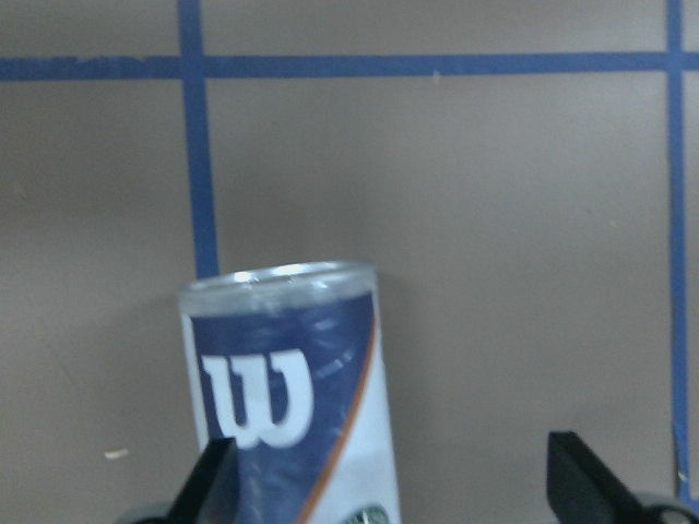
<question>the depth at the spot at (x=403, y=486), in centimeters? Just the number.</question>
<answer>25.4</answer>
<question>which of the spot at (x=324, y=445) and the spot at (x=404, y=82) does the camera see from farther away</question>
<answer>spot at (x=404, y=82)</answer>
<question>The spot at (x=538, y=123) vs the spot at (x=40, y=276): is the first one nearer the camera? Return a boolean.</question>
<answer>false</answer>
